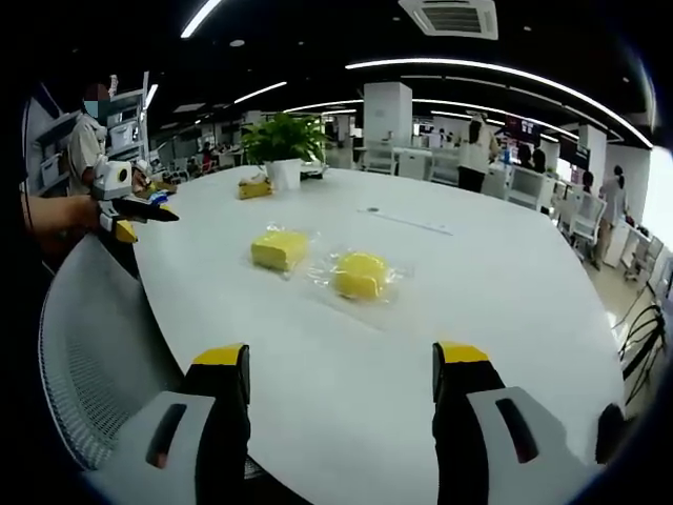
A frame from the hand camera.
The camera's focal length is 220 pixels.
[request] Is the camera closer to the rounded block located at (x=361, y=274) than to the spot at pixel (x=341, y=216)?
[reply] yes
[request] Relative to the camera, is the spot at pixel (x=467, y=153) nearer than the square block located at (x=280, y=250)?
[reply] no
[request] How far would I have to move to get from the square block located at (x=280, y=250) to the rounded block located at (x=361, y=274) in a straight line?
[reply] A straight line from the square block located at (x=280, y=250) to the rounded block located at (x=361, y=274) would be 0.5 feet long.
